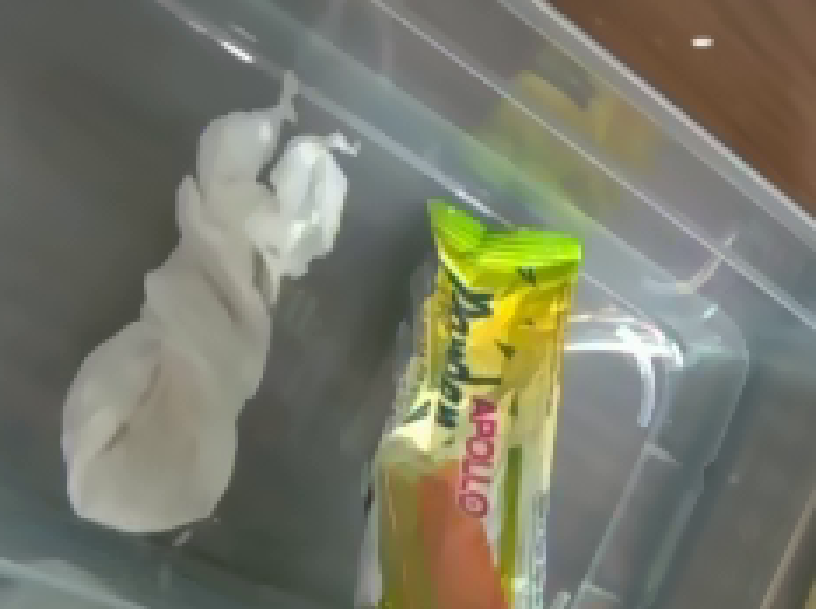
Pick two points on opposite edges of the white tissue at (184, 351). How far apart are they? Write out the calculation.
True size ~ 11.3 cm
Opposite edges: (110, 525), (296, 94)
Size in pixels = sqrt((296 - 110)**2 + (525 - 94)**2) = 469 px
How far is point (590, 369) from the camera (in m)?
0.334
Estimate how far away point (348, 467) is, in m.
0.302
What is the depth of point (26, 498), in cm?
26.2
